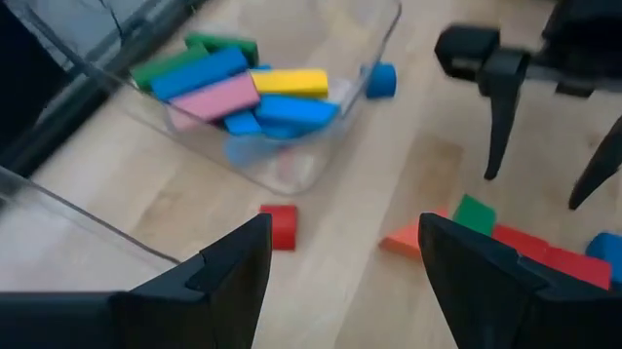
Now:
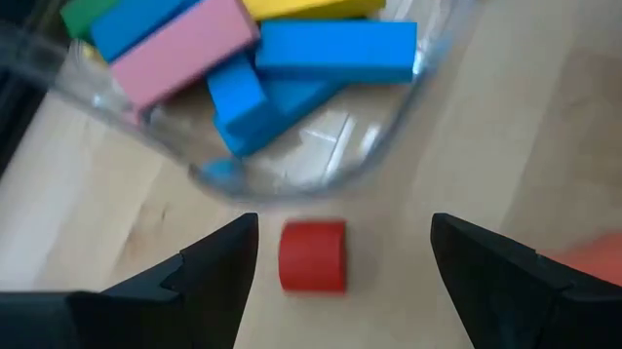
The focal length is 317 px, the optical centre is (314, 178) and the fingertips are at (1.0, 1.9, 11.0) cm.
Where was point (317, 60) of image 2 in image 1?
[290, 116]
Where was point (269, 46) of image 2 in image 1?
[265, 106]
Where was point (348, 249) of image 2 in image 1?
[298, 225]
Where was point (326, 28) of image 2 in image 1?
[297, 102]
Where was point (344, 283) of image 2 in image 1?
[294, 243]
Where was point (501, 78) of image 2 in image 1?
[384, 141]
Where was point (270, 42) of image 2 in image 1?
[265, 105]
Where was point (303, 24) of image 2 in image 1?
[285, 99]
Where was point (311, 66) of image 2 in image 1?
[287, 119]
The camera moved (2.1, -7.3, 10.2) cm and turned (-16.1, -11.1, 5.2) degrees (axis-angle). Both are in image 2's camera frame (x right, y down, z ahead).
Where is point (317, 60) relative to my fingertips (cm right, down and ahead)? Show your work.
Same point in image 1: (290, 116)
Lens distortion: small
Corrected for the turn = (290, 116) rotated by (16.1, 11.1, -5.2) degrees = (342, 15)
Shift in y = 15 - 60 = -45 px
Pixels from centre = 15 - 178 = -163 px
Depth = (focal length · move down - pixels from centre · move ahead) / shift = (317 · (-7.3) - (-163) · 10.2) / (-45) = (-2314.1 - (-1662.6)) / (-45) = -651.5 / (-45) = 14.5 cm
Right of the camera = (x - centre x) · depth / focal length = (317 - 314) · 14.5 / 317 = 0.1 cm
Down from the camera = (y - centre y) · depth / focal length = (60 - 178) · 14.5 / 317 = -5.4 cm
Offset = (right, down, depth) - fingertips = (0.1, -5.4, 14.5) - (1.0, 1.9, 11.0) = (-0.9, -7.3, 3.5) cm
Would the fingertips close on that exact spot? no
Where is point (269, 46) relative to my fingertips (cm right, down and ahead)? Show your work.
Same point in image 1: (265, 106)
Lens distortion: small
Corrected for the turn = (265, 106) rotated by (16.1, 11.1, -5.2) degrees = (314, 7)
Shift in x = 314 - 269 = 45 px
Pixels from centre = 314 - 314 = 0 px
Depth = (focal length · move right - pixels from centre · move ahead) / shift = (317 · 2.1 - 0 · 10.2) / 45 = (665.7 - 0) / 45 = 665.7 / 45 = 14.8 cm
Right of the camera = (x - centre x) · depth / focal length = (269 - 314) · 14.8 / 317 = -2.1 cm
Down from the camera = (y - centre y) · depth / focal length = (46 - 178) · 14.8 / 317 = -6.2 cm
Offset = (right, down, depth) - fingertips = (-2.1, -6.2, 14.8) - (1.0, 1.9, 11.0) = (-3.1, -8.1, 3.8) cm
Would the fingertips close on that exact spot? no
